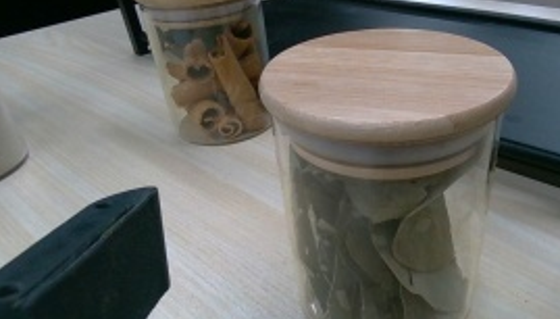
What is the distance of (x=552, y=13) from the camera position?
0.42 metres

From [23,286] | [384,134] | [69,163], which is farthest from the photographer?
[69,163]

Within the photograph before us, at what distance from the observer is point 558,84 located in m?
0.26

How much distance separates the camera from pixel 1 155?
265 millimetres

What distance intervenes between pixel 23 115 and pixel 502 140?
312 millimetres

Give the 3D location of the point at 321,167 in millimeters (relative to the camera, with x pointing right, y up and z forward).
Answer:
(11, -2, 112)

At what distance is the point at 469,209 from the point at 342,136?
0.151ft

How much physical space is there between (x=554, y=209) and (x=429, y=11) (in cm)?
26.8

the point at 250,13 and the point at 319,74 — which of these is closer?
the point at 319,74

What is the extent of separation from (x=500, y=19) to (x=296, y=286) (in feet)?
1.01

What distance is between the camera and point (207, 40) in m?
0.24

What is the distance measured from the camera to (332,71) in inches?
4.83

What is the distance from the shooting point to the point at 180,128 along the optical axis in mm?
274

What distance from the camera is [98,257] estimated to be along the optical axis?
0.07 metres

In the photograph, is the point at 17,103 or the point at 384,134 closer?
the point at 384,134

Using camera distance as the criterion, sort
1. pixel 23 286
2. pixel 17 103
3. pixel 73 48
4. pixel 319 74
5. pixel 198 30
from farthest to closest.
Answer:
pixel 73 48
pixel 17 103
pixel 198 30
pixel 319 74
pixel 23 286

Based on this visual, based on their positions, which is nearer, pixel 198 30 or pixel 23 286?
pixel 23 286

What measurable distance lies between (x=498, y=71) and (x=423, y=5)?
335 millimetres

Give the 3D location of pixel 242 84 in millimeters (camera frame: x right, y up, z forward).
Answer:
(-19, 40, 251)

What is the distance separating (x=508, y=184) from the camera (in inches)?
8.22

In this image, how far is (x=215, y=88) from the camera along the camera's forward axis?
0.820 ft

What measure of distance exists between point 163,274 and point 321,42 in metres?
0.08

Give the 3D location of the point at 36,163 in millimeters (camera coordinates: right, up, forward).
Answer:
(-137, -3, 277)
